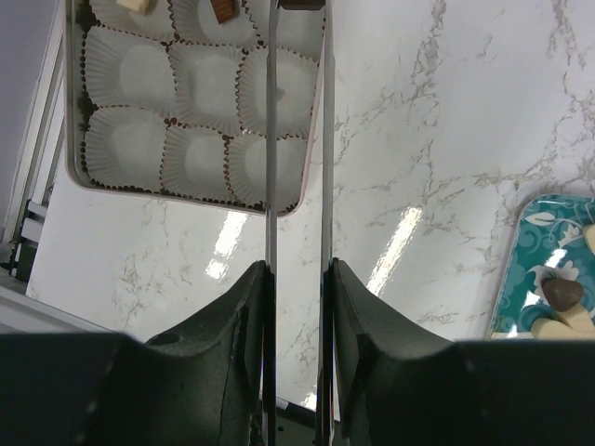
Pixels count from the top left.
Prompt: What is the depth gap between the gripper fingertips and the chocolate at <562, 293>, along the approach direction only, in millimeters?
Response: ~73 millimeters

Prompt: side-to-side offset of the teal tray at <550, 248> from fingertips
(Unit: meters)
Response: 0.228 meters right

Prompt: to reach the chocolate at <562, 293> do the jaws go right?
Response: Yes

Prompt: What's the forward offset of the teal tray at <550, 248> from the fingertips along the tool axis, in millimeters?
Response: ~111 millimeters

